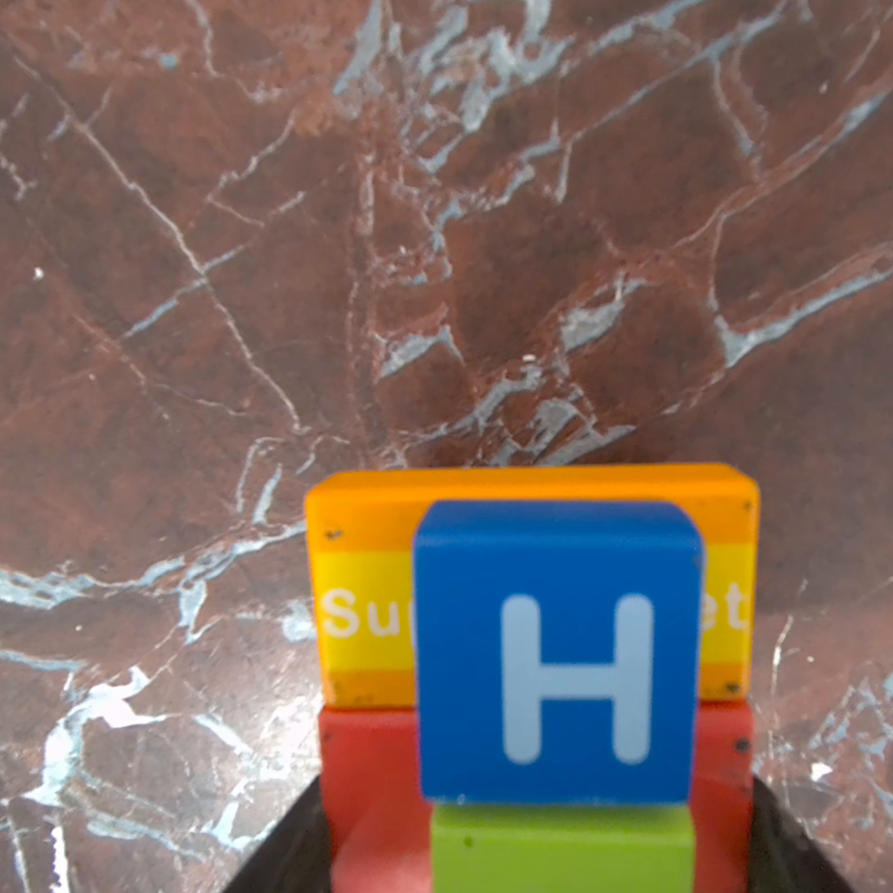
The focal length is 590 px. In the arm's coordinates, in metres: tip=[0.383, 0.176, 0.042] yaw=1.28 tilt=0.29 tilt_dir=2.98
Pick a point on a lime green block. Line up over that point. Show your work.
Lime green block: at (560, 885)
Spot straight below the gripper: (523, 801)
Gap right in the image ≈ 0.005 m
Gap up in the image ≈ 0.010 m (as if seen from straight overhead; perspective puts the point's pixel below the landing spot)
Image right, in the arm's axes = (cos(yaw), sin(yaw)) = (cos(1.28), sin(1.28)) = (0.287, 0.958)
Image up, in the arm's axes = (-sin(yaw), cos(yaw)) = (-0.958, 0.287)
Move = gap right × image right + gap up × image up = 0.005 × (0.287, 0.958) + 0.010 × (-0.958, 0.287) = (-0.008, 0.008) m
Goal = tip + move = (0.383, 0.176) + (-0.008, 0.008) = (0.375, 0.184) m
Length of the move = √((-0.008)² + 0.008²) = 0.011 m
Lined up already (within 0.02 m)? 0.011 < 0.02, so yes
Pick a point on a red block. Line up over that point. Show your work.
Red block: at (369, 740)
Spot straight below the gripper: (523, 801)
Gap right in the image ≈ -0.021 m
Gap up in the image ≈ 0.018 m
Image right, in the arm's axes = (cos(yaw), sin(yaw)) = (cos(1.28), sin(1.28)) = (0.287, 0.958)
Image up, in the arm's axes = (-sin(yaw), cos(yaw)) = (-0.958, 0.287)
Move = gap right × image right + gap up × image up = -0.021 × (0.287, 0.958) + 0.018 × (-0.958, 0.287) = (-0.023, -0.015) m
Goal = tip + move = (0.383, 0.176) + (-0.023, -0.015) = (0.360, 0.161) m
Length of the move = √((-0.023)² + (-0.015)²) = 0.027 m
Lined up already (within 0.02 m)? 0.027 ≥ 0.02, so no
